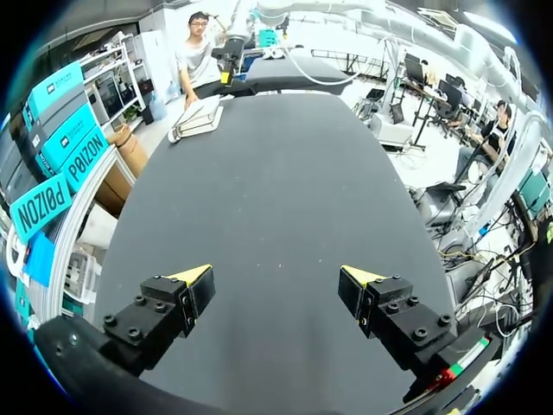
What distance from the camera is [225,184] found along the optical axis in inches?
14.44

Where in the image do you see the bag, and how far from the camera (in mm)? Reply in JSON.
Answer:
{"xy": [197, 118], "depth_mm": 478}

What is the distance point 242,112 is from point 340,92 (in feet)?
2.668

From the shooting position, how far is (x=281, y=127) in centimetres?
49.6

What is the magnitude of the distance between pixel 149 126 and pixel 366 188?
11.753 ft

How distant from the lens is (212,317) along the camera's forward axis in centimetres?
21.2

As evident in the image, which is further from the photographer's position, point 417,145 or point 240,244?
point 417,145

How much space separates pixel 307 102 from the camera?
0.614 meters

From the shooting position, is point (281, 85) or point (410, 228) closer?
point (410, 228)

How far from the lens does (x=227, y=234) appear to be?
0.969 feet

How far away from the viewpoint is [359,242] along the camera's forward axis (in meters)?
0.274

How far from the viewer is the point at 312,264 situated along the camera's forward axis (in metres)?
0.259

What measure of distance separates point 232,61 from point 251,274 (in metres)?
0.674

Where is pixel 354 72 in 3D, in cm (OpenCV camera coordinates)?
(207.3, -352.7, 354.9)

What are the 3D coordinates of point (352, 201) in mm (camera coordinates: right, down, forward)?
(145, -9, 325)

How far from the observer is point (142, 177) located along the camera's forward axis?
0.410 metres

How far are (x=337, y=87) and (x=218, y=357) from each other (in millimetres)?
1345

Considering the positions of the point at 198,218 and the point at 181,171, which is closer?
the point at 198,218
